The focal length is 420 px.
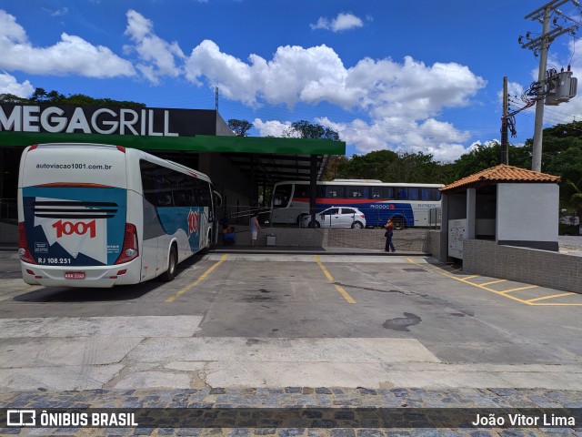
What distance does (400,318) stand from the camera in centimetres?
753

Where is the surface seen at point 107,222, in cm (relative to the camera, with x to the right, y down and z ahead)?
(-369, 8, 844)

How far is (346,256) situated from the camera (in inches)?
729

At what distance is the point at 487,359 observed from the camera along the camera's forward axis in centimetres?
543

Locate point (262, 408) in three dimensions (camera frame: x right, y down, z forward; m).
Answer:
(-0.26, 1.75, 3.88)

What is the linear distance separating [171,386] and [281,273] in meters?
8.62

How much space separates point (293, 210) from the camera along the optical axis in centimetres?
2573

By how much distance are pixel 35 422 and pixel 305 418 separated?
2.31 meters

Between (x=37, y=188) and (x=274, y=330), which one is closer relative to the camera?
(x=274, y=330)

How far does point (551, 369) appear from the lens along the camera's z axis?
5098 mm

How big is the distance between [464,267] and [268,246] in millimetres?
9477

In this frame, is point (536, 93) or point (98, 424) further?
point (536, 93)

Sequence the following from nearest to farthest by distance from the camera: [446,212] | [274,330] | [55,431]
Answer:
[55,431]
[274,330]
[446,212]

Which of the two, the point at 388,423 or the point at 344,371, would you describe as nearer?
the point at 388,423

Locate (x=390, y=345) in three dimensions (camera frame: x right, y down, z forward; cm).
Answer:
(140, 178, 588)

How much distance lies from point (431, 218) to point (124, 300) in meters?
21.5

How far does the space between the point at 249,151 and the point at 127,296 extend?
1123cm

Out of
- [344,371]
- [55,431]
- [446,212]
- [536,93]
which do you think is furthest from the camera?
[536,93]

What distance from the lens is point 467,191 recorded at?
571 inches

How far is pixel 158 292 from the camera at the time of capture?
9.60m

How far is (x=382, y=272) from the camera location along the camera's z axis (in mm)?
13930

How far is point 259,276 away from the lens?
12.3m

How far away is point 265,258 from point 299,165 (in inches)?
424
